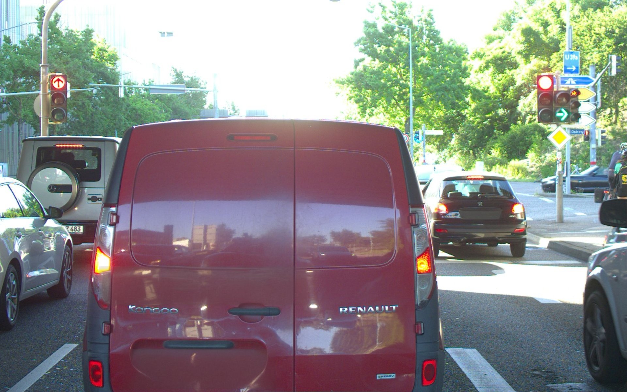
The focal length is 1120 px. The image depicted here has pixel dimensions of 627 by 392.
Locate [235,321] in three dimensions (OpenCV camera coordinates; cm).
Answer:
(-34, 58, 507)

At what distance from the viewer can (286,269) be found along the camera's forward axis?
507cm

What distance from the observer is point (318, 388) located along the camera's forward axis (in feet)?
16.6

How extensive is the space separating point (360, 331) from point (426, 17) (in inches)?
2730

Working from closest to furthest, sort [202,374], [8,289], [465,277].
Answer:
[202,374] → [8,289] → [465,277]

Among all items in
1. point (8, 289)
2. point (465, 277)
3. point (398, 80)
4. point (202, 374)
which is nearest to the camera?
point (202, 374)

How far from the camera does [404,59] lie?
7283cm

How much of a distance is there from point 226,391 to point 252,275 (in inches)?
20.9

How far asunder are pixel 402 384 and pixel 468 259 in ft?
43.7

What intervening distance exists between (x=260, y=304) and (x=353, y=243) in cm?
50

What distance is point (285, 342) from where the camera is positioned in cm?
505

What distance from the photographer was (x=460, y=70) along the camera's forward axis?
2833 inches

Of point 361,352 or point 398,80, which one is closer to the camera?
point 361,352

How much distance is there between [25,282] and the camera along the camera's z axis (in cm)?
1052

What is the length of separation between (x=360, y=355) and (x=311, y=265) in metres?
0.47

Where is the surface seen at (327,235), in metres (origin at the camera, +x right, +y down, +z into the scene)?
(0.07, 0.20, 5.09)

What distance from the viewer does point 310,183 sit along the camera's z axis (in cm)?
513

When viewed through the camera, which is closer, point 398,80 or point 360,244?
point 360,244

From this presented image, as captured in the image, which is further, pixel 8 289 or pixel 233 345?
pixel 8 289

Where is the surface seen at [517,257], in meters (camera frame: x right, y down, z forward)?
(3.45, 1.09, 18.75)

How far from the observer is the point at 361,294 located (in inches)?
201

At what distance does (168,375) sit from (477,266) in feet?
40.6

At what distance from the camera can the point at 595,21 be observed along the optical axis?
70.7 m
